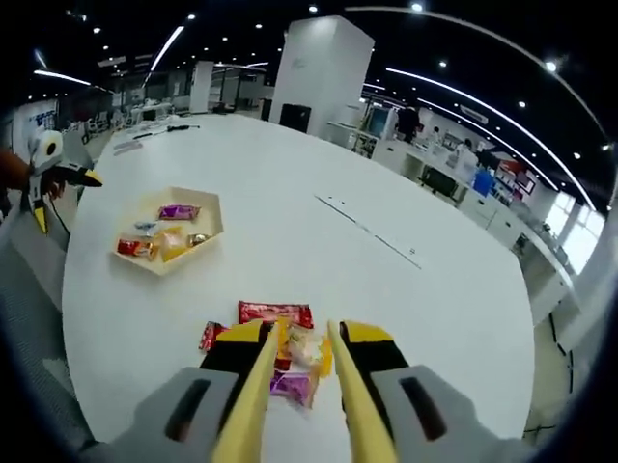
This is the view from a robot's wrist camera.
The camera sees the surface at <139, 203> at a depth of 11.3 inches.
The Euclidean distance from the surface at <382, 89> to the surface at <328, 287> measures 284.5 inches.
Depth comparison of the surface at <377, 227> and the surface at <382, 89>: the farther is the surface at <382, 89>.
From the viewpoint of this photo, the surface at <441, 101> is 161.5 inches away.
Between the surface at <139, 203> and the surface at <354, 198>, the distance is 20.2 inches.
